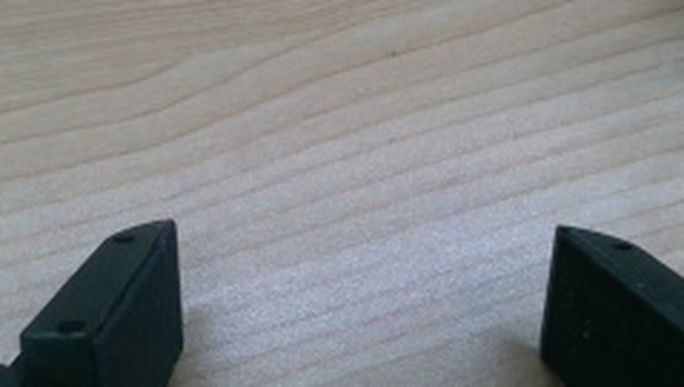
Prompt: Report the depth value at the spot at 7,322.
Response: 10.5cm

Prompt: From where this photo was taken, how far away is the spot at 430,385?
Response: 10.6cm

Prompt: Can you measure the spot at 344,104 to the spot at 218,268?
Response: 4.7cm

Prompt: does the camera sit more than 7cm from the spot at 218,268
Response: yes

